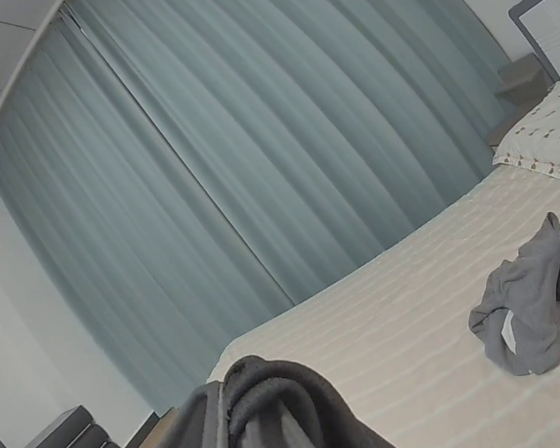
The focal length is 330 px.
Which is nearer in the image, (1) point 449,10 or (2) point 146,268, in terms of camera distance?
(1) point 449,10

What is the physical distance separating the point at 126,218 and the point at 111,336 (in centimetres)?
104.7

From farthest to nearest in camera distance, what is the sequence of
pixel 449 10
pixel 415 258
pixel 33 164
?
pixel 33 164
pixel 449 10
pixel 415 258

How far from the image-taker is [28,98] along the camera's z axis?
6.337 feet

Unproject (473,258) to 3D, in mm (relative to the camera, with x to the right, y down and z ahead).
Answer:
(541, 97, 857)

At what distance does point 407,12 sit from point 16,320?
3186 millimetres

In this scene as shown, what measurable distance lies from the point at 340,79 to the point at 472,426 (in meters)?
1.515

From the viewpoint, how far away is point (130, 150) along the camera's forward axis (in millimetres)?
1858

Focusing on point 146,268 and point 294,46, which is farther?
point 146,268

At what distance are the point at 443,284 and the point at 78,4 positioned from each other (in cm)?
257.0

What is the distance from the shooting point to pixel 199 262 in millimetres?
1951

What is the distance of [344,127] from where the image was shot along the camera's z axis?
1608 millimetres

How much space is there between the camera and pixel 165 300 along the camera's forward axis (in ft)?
6.824

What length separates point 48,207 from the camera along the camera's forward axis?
211.7cm

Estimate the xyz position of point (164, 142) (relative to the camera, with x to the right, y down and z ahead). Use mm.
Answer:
(-672, -483, 1802)

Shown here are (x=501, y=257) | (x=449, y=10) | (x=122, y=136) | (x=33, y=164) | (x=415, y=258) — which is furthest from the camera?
(x=33, y=164)

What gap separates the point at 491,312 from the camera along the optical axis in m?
0.589

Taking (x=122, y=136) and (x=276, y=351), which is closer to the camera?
(x=276, y=351)

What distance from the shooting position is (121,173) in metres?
1.908

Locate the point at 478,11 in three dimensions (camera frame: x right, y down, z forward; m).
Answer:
(1.003, -1.001, 1.307)

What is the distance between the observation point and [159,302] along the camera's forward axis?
6.869 feet

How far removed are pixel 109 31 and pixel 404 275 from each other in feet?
6.959

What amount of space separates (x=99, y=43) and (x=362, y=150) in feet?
5.754
